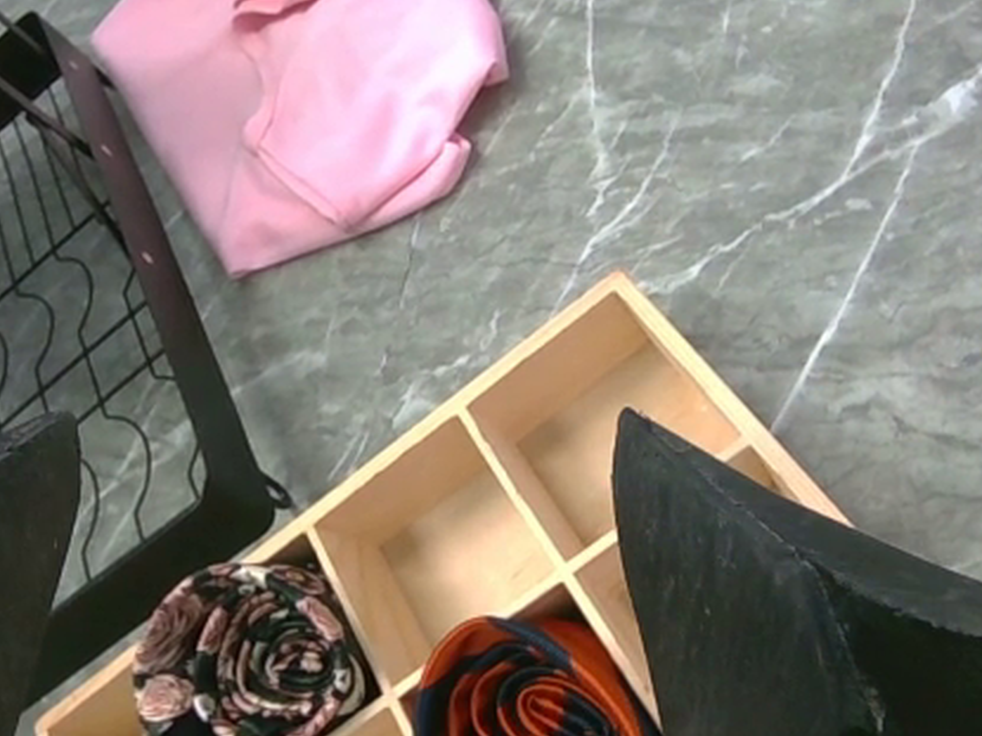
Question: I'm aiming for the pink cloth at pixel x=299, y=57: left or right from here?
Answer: From what I can see, left.

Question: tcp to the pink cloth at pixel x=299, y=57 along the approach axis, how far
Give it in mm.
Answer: 372 millimetres or so.

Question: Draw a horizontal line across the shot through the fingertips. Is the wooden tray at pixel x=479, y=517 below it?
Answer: Yes.

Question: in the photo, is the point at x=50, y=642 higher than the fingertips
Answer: No.

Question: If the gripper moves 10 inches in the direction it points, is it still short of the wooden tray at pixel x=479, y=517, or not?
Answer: No

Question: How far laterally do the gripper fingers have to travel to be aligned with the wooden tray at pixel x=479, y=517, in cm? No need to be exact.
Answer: It's 5 centimetres to the right.

